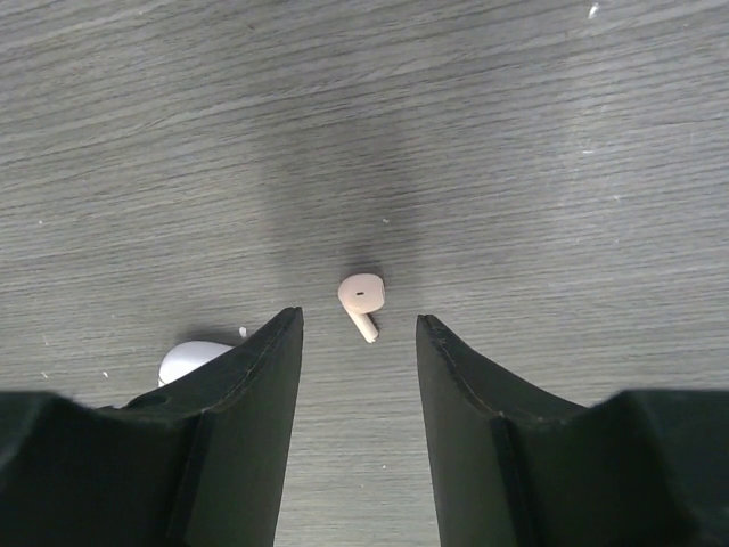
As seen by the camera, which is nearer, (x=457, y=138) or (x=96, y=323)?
(x=457, y=138)

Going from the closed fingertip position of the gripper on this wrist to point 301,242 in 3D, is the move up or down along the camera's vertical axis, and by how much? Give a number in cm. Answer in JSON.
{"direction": "up", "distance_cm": 3.0}

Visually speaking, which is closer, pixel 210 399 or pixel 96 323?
pixel 210 399

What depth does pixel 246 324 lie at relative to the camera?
19.4 centimetres

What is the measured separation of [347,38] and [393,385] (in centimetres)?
13.8

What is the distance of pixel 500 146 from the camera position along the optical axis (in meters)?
0.15

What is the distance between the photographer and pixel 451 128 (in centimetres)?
15.0

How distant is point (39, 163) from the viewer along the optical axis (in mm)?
175

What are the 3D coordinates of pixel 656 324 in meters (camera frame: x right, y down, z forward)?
(0.112, 0.020, 0.170)

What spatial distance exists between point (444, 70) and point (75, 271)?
17.4 cm

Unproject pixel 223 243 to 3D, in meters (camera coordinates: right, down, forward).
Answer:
(-0.057, -0.012, 0.179)

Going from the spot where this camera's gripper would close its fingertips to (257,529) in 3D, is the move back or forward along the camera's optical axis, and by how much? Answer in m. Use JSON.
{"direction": "back", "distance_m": 0.057}

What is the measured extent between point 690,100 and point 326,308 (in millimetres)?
144

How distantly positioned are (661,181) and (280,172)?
0.13 metres

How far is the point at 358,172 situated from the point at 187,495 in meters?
0.12

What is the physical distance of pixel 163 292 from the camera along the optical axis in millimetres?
192

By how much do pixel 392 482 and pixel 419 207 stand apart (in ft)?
0.47

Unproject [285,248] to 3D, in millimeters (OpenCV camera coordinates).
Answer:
(-32, -9, 177)

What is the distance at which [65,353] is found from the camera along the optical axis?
21.5 centimetres

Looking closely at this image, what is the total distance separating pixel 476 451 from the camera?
68 millimetres

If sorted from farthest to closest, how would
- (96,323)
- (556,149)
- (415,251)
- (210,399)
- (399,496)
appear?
(399,496)
(96,323)
(415,251)
(556,149)
(210,399)

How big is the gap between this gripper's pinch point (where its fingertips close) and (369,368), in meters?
0.05

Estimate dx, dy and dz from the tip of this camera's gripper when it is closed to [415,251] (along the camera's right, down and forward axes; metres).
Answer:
(0.021, -0.026, 0.021)

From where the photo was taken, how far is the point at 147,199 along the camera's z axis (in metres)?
0.17

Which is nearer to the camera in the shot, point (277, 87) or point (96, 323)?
point (277, 87)

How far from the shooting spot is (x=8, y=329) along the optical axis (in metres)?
0.21

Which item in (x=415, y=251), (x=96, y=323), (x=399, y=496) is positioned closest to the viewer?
(x=415, y=251)
